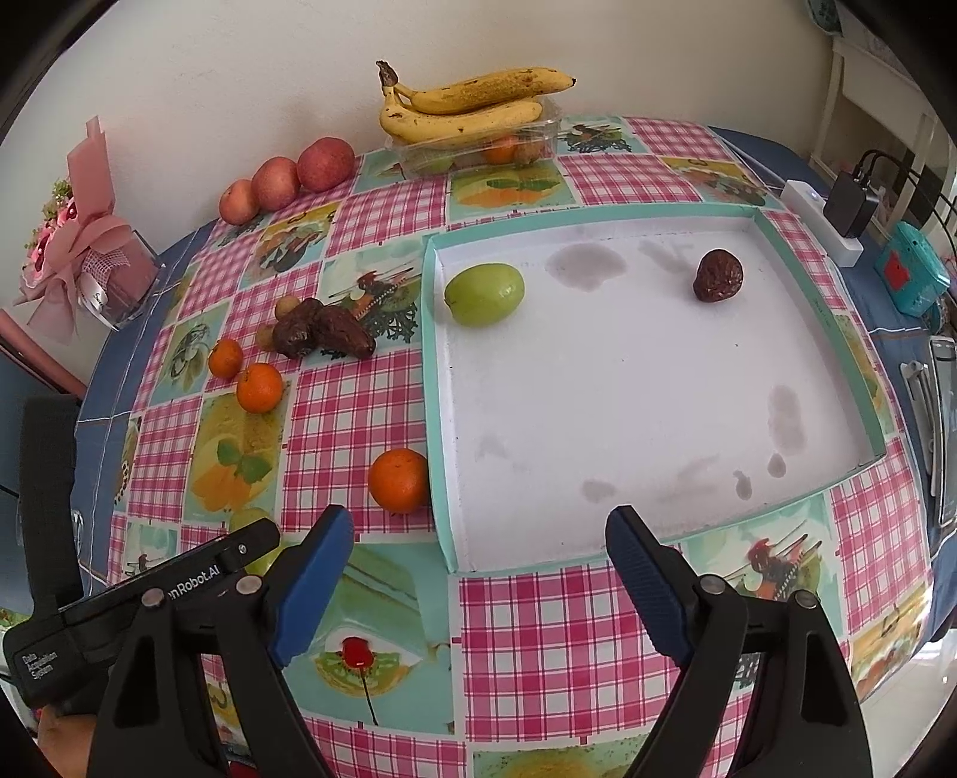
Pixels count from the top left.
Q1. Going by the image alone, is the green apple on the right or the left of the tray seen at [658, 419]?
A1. left

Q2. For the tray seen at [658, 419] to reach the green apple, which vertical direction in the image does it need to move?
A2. up

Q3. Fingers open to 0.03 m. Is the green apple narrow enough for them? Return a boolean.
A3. false

